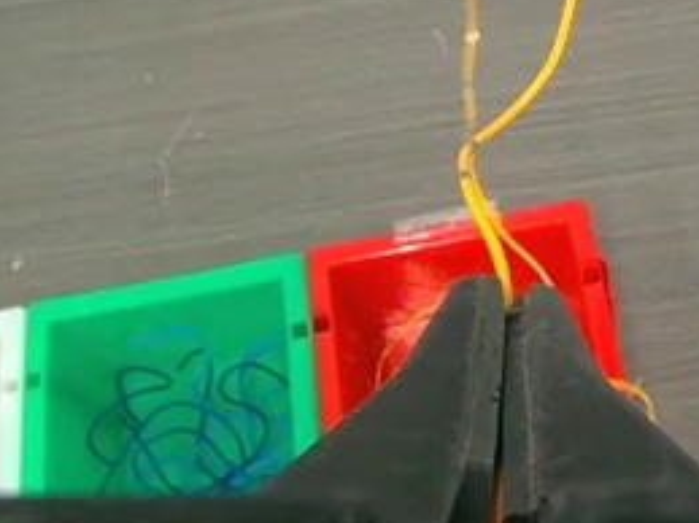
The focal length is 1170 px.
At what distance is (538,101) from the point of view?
59.3 cm

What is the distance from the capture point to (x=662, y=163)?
56.2cm

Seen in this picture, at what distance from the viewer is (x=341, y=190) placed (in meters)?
0.598

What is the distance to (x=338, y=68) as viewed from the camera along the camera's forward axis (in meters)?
0.628

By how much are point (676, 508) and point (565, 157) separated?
0.554 m

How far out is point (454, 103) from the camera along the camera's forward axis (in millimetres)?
603

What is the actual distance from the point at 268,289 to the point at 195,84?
186 mm

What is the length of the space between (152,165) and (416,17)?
161 mm

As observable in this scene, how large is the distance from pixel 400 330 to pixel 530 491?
445 millimetres

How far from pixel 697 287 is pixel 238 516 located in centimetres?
52.4

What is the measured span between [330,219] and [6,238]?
0.561ft

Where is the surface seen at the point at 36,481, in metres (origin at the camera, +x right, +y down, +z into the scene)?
(-0.119, 0.085, 0.487)

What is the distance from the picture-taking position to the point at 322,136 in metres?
0.613

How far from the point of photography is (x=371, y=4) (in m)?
0.641

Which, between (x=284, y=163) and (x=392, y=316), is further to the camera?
(x=284, y=163)

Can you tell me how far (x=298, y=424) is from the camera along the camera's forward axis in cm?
47.9

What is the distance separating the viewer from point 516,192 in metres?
0.575

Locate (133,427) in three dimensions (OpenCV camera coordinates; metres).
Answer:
(-0.092, 0.072, 0.542)

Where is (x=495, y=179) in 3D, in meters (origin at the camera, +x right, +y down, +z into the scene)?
(0.074, -0.042, 0.580)
